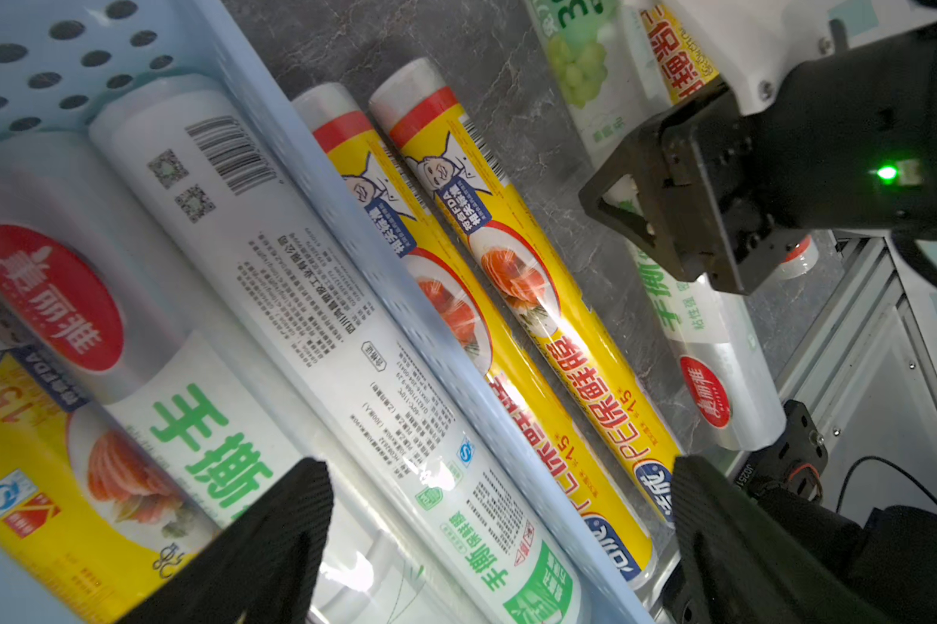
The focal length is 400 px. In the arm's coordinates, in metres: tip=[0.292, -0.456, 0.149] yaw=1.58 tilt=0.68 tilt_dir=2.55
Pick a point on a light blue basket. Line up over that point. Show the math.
Light blue basket: pixel (89, 12)
Where the gripper would land: (409, 398)
Offset right in the picture: about -0.099 m
Offset up in the picture: about 0.115 m
Picture right, in the arm's axes = (cos(yaw), sin(yaw)) = (cos(1.58), sin(1.58)) = (-0.009, 1.000)
Picture up, in the arm's axes = (-sin(yaw), cos(yaw)) = (-1.000, -0.009)
Move = offset right * picture right + offset up * picture up = -0.099 * (-0.009, 1.000) + 0.115 * (-1.000, -0.009) = (-0.114, -0.100) m
New position = tip + move = (0.292, -0.456) + (-0.114, -0.100) = (0.178, -0.556) m
Distance to move = sqrt((-0.114)^2 + (-0.100)^2) = 0.152 m
Already lined up (within 0.02 m)? 0.152 >= 0.02, so no
